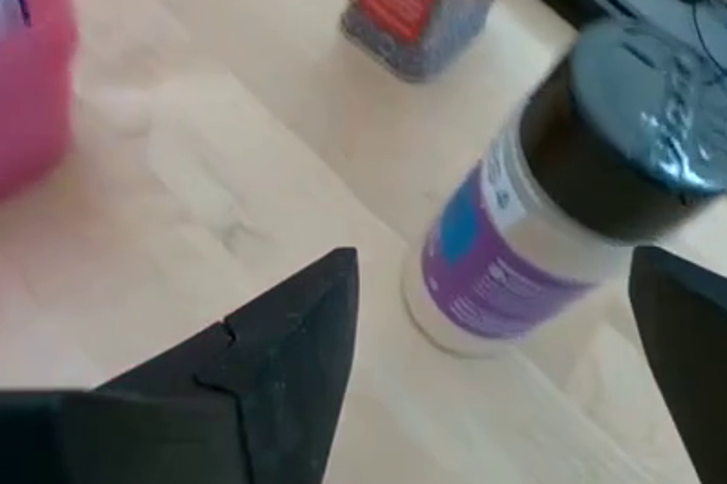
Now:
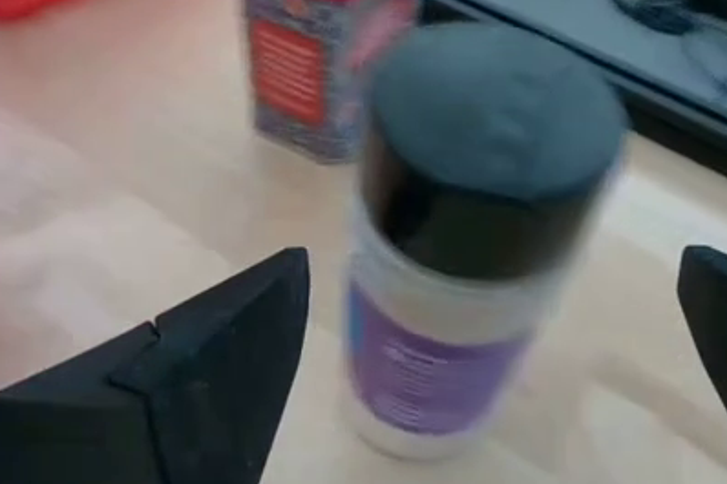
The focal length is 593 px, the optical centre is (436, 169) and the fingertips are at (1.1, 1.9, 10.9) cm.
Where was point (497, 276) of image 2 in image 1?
[606, 233]
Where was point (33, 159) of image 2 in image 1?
[137, 16]
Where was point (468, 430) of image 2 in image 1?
[509, 340]
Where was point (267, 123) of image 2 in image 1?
[359, 30]
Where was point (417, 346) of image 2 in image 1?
[514, 265]
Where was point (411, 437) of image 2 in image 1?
[464, 335]
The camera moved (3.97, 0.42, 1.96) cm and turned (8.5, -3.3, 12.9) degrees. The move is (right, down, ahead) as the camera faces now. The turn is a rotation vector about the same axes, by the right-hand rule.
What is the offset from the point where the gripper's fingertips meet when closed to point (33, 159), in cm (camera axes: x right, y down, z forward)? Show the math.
Same point in image 1: (137, 16)
Lens distortion: small
Without the rotation = (137, 16) rotated by (-8.5, 3.3, -12.9) degrees = (168, 172)
Disparity in x = 168 - 33 = 135 px
Pixels from centre = 168 - 436 = -268 px
Depth = (focal length * move right - pixels from centre * move ahead) / disparity = (593 * 3.97 - (-268) * 1.96) / 135 = (2354.21 - (-525.28)) / 135 = 2879.49 / 135 = 21.3 cm
Right of the camera = (x - centre x) * depth / focal length = (33 - 436) * 21.3 / 593 = -14.5 cm
Down from the camera = (y - centre y) * depth / focal length = (159 - 169) * 21.3 / 593 = -0.4 cm
Offset = (right, down, depth) - fingertips = (-14.5, -0.4, 21.3) - (1.1, 1.9, 10.9) = (-15.6, -2.3, 10.4) cm
Between the fingers? no
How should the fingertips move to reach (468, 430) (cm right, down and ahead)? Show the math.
Same point in image 1: (509, 340)
Lens distortion: small
Without the rotation = (509, 340) rotated by (-8.5, 3.3, -12.9) degrees = (598, 416)
Disparity in x = 598 - 468 = 130 px
Pixels from centre = 598 - 436 = 162 px
Depth = (focal length * move right - pixels from centre * move ahead) / disparity = (593 * 3.97 - 162 * 1.96) / 130 = (2354.21 - 317.52) / 130 = 2036.69 / 130 = 15.7 cm
Right of the camera = (x - centre x) * depth / focal length = (468 - 436) * 15.7 / 593 = 0.8 cm
Down from the camera = (y - centre y) * depth / focal length = (430 - 169) * 15.7 / 593 = 6.9 cm
Offset = (right, down, depth) - fingertips = (0.8, 6.9, 15.7) - (1.1, 1.9, 10.9) = (-0.3, 5.0, 4.8) cm
Between the fingers? no
